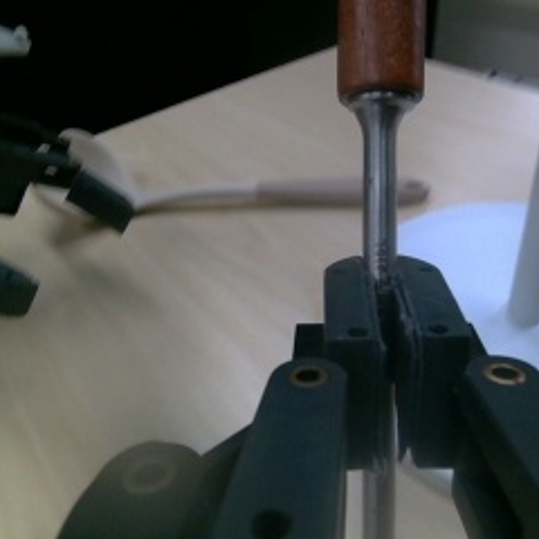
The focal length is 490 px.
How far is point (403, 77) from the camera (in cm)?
9.8
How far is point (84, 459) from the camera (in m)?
0.229
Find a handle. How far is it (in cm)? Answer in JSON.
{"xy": [380, 25], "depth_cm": 9.6}
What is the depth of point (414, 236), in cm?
31.7
